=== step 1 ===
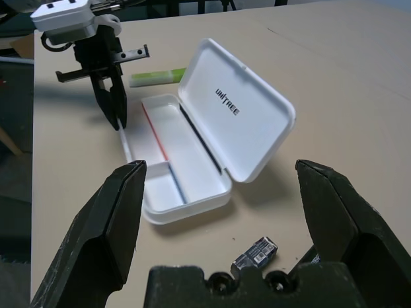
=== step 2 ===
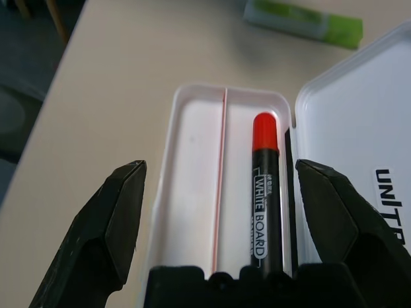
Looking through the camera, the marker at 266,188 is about 0.164 metres away.
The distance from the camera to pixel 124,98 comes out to 0.199 metres.
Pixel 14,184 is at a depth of 0.164 metres.
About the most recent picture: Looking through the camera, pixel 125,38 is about 0.226 metres away.
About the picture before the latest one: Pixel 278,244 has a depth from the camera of 0.226 metres.
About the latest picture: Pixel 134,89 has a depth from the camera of 0.204 metres.
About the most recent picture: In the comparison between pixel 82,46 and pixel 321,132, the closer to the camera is pixel 321,132.
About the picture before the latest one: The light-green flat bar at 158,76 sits 0.446 metres from the camera.
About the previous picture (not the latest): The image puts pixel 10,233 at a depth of 0.411 metres.
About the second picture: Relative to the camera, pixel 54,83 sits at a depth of 0.199 metres.
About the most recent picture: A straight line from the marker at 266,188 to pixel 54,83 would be 0.177 metres long.
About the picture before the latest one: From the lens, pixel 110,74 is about 0.325 metres away.
